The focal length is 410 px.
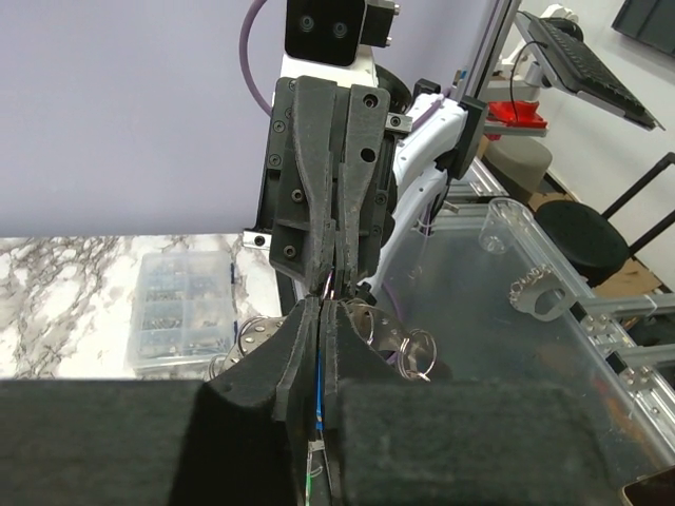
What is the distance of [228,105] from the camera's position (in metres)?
0.648

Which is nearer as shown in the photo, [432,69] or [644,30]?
[432,69]

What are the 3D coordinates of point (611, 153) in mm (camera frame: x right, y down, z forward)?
(1586, -615, 2401)

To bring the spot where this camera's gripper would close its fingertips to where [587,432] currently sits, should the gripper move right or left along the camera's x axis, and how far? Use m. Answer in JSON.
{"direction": "right", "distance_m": 0.026}

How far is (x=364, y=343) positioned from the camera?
101mm

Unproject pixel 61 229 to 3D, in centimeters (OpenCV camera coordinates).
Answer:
(-49.9, -5.2, 73.1)

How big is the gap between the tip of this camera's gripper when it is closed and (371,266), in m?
0.087

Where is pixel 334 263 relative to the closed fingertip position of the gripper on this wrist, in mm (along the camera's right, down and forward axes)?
(4, -17, 12)

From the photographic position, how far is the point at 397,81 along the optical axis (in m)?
0.292

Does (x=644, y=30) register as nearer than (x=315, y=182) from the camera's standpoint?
No

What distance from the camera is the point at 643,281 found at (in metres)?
2.173

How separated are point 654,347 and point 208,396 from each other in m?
0.885

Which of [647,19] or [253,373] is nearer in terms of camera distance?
[253,373]

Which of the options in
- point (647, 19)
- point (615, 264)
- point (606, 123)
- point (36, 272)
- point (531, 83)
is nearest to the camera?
point (36, 272)

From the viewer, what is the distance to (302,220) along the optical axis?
0.217 metres

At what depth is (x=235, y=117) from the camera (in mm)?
664

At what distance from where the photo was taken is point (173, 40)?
0.567 meters

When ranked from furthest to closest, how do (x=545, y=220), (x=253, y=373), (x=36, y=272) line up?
(x=545, y=220) > (x=36, y=272) > (x=253, y=373)

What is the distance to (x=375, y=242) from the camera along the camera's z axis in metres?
0.232

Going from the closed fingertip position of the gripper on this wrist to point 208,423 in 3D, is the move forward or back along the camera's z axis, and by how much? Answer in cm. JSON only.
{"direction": "back", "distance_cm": 10.5}

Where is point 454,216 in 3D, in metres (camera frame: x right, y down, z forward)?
(0.257, -0.095, 0.942)

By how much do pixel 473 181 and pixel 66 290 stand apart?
925 mm

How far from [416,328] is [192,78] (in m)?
0.523

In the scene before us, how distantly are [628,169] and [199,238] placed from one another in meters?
2.485

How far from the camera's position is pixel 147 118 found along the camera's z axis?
2.080ft

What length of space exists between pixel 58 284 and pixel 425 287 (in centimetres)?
61.1

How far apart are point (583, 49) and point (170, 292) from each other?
831mm
